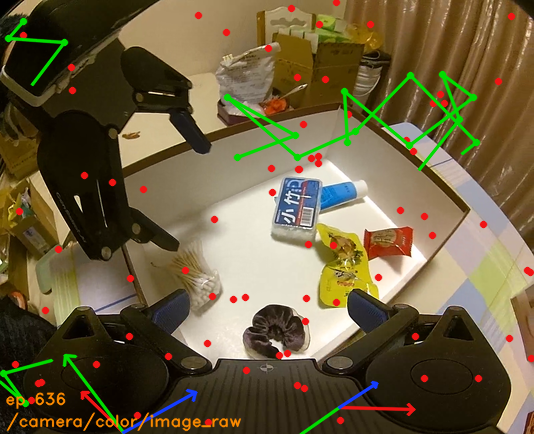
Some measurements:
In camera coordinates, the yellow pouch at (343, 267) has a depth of 26.0 centimeters.
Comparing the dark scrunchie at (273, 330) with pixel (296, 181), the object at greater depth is pixel (296, 181).
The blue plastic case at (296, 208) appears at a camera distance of 29.0 centimeters.
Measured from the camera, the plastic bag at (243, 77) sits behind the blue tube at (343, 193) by 45.8 centimeters.
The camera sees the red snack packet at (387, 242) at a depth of 27.9 centimeters.
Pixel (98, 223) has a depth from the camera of 11.6 centimeters.
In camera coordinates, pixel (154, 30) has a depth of 84.5 centimeters.
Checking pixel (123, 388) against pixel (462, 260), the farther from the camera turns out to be pixel (462, 260).
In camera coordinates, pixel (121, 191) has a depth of 12.2 centimeters.
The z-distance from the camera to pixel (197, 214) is 31.8 centimeters.
